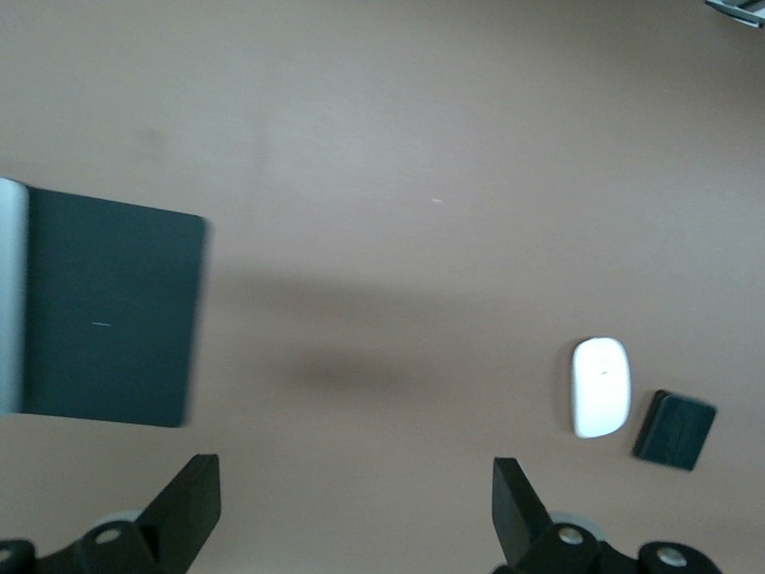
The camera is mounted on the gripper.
[request] How long is a straight line from the fingertips to the white mouse at pixel <599, 364>? (in mm)
[reply] 386
